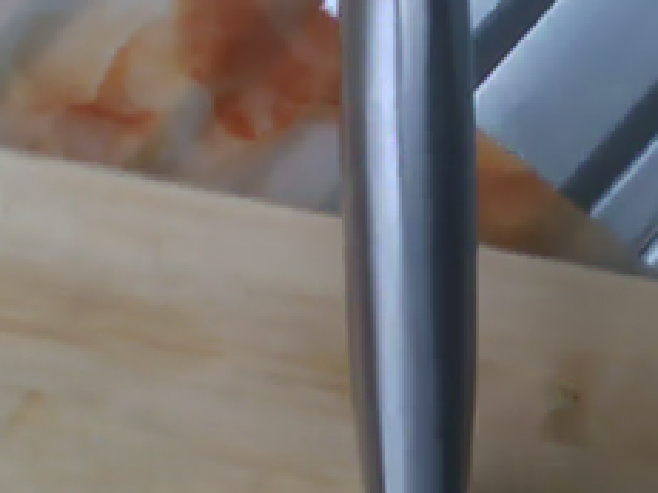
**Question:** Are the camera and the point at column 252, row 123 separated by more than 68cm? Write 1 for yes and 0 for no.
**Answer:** 0

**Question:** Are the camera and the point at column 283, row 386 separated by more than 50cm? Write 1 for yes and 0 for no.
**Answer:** 0

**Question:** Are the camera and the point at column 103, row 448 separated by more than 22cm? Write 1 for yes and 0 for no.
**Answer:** 1

